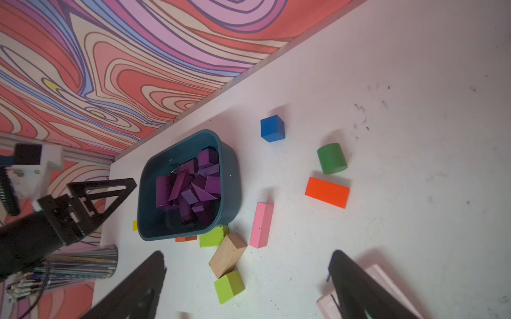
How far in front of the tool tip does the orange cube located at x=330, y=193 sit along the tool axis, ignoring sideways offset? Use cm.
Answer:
Roughly 12.9 cm.
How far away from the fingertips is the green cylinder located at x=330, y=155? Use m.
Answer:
Roughly 0.180 m.
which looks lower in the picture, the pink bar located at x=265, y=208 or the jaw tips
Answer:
The jaw tips.
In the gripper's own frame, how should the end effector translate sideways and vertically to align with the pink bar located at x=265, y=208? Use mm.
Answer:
Right: 25 mm, down: 92 mm.
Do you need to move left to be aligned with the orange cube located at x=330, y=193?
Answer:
No.
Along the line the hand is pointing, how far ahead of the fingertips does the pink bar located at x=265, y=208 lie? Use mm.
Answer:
Roughly 145 mm.
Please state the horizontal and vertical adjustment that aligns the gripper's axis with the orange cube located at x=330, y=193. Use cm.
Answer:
Right: 10.8 cm, down: 5.4 cm.
